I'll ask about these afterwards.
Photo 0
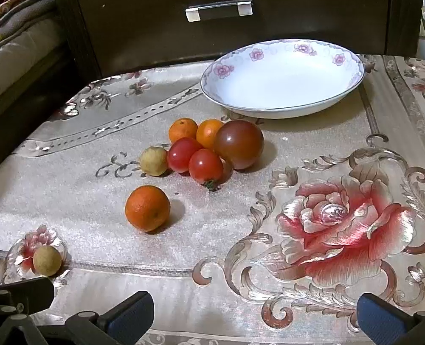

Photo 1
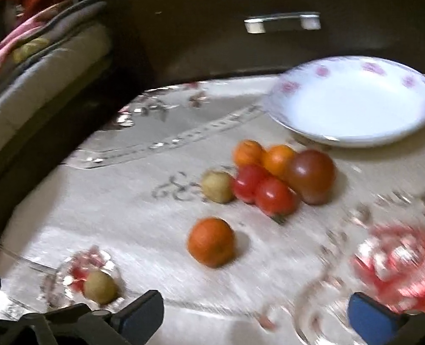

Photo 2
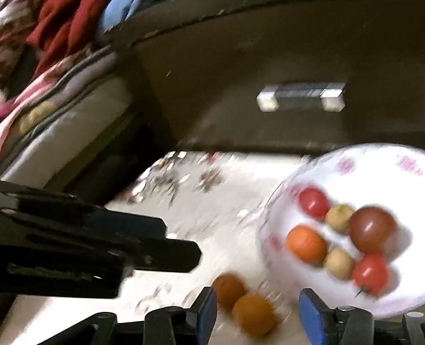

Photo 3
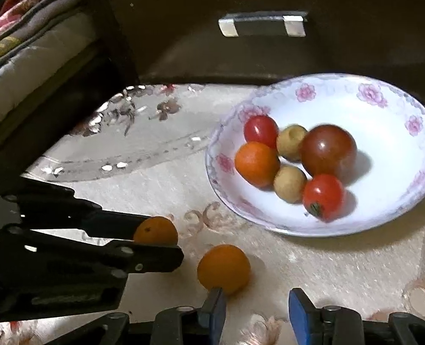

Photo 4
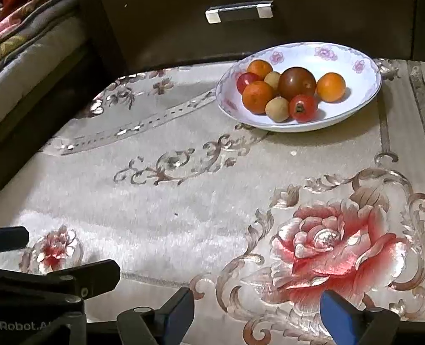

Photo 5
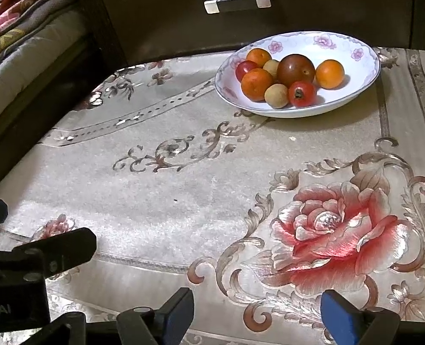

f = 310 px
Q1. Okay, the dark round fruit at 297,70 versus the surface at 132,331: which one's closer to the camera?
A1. the surface at 132,331

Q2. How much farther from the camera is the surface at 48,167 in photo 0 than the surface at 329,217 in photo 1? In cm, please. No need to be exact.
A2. 13 cm

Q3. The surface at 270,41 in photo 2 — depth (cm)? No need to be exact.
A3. 30 cm

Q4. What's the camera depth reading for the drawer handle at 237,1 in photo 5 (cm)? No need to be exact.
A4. 38 cm

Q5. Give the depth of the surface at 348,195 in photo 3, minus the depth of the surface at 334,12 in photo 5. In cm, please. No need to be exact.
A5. -14 cm

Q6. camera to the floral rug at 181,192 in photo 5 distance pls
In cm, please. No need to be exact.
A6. 29 cm

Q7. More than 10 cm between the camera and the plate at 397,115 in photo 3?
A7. yes

